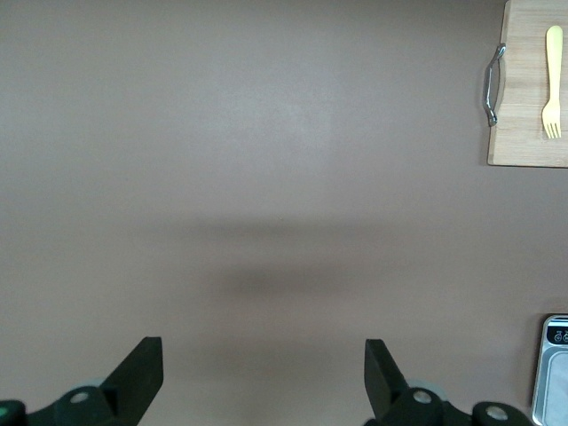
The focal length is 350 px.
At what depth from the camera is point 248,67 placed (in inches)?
20.12

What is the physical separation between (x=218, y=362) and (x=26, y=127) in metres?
0.485

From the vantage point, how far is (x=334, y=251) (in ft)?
1.840

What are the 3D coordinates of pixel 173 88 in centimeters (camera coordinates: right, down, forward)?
(-17.0, -19.3, 51.5)

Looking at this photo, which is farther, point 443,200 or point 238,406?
point 238,406

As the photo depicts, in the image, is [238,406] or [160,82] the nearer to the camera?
[160,82]

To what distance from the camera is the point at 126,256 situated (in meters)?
0.559

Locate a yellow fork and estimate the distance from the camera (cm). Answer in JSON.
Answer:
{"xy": [552, 80], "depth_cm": 50.7}

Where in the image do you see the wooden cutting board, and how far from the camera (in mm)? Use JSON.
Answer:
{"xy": [523, 151], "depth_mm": 528}

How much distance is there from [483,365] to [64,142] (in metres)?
0.788

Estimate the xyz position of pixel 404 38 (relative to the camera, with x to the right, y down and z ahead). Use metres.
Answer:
(0.174, -0.265, 0.506)

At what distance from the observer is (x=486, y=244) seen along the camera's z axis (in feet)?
1.843

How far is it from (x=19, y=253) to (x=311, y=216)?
0.478 m

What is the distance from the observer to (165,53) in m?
0.506

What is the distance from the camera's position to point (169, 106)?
519 mm

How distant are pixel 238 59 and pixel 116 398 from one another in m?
0.493

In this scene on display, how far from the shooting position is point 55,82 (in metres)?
0.512

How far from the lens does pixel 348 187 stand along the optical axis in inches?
21.39

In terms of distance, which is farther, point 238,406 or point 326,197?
point 238,406
